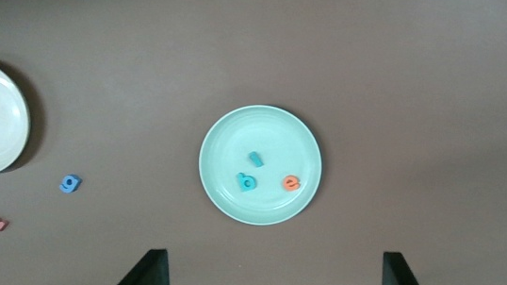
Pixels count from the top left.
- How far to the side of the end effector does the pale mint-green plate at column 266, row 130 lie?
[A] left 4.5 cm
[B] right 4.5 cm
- A
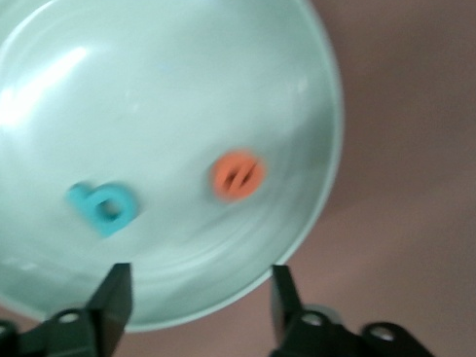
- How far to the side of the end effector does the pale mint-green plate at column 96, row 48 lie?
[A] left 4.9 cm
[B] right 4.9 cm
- A
